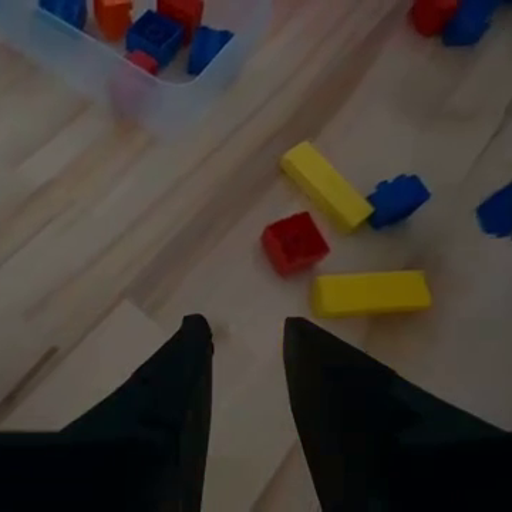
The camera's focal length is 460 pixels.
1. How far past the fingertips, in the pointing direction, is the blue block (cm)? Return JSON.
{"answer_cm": 20.8}
